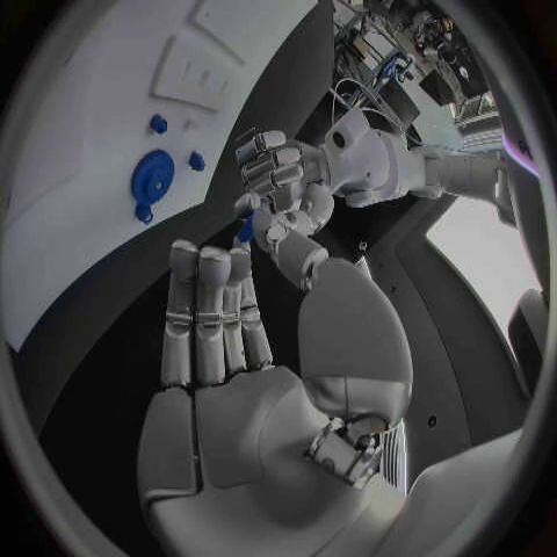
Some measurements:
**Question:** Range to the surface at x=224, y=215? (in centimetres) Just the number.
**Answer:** 50.4

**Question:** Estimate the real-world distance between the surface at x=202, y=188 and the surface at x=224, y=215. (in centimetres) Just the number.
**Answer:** 23.0

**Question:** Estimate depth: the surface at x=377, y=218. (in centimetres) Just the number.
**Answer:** 258.6

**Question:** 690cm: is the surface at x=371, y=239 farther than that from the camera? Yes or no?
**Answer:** no

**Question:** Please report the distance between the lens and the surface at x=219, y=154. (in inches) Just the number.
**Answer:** 9.9

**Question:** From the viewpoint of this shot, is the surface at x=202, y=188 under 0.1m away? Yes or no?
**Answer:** no

